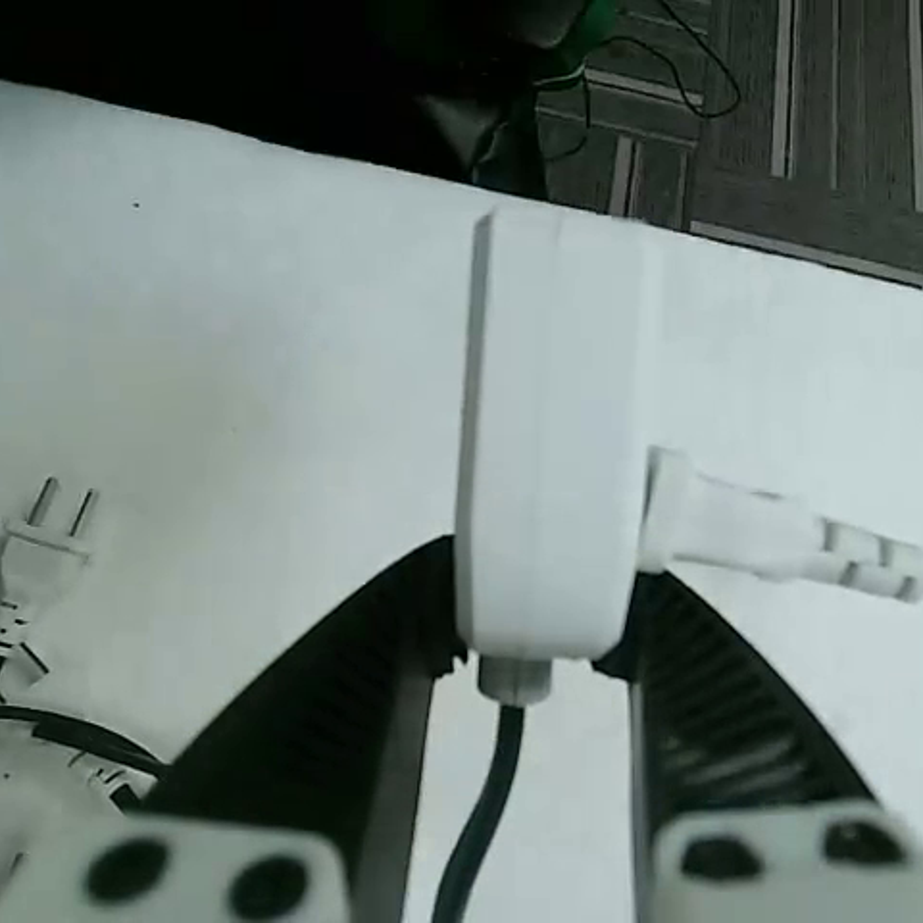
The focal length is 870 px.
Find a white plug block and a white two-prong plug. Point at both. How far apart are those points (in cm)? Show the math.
White plug block: pixel (564, 508), depth ≈ 10.6 cm
White two-prong plug: pixel (43, 562), depth ≈ 27.2 cm
Gap in the image plane ≈ 15.9 cm
Depth gap = 27.2 − 10.6 = 16.6 cm
Distance = √(gap in the image plane² + depth gap²) = √(15.9² + 16.6²) = 23.0 cm
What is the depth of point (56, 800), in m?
0.248
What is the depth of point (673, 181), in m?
1.343
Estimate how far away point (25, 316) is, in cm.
30.2
